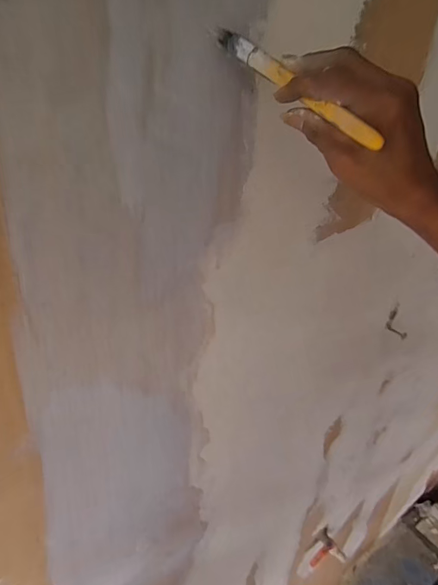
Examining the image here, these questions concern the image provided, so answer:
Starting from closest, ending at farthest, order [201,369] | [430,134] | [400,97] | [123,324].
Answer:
1. [400,97]
2. [123,324]
3. [201,369]
4. [430,134]

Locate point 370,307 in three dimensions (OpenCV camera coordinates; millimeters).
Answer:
(314, 32, 807)

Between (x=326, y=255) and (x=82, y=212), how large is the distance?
1.355ft

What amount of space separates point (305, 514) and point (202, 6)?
1162 mm

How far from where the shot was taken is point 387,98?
0.830 feet

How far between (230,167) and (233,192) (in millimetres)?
30

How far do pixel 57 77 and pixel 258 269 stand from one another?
13.08 inches

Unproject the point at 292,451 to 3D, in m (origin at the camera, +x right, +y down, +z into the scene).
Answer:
(0.161, 0.348, 0.857)

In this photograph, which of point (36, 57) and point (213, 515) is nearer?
point (36, 57)

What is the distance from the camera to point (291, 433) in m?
0.83

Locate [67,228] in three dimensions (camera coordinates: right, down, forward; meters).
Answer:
(-0.143, -0.061, 0.367)

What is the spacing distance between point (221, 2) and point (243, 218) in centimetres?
22.2

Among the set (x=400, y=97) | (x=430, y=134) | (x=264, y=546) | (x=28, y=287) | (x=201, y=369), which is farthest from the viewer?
(x=264, y=546)

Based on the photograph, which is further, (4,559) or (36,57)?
(4,559)

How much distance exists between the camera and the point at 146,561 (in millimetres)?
696

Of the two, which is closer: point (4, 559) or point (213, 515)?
point (4, 559)

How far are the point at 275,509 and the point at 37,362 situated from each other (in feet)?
2.53

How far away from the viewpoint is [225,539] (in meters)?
0.84

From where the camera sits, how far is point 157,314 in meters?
0.47

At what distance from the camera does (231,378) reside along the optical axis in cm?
62.2

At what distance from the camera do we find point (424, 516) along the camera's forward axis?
78.36 inches

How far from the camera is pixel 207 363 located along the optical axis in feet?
1.87

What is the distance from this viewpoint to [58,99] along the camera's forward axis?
0.32 meters
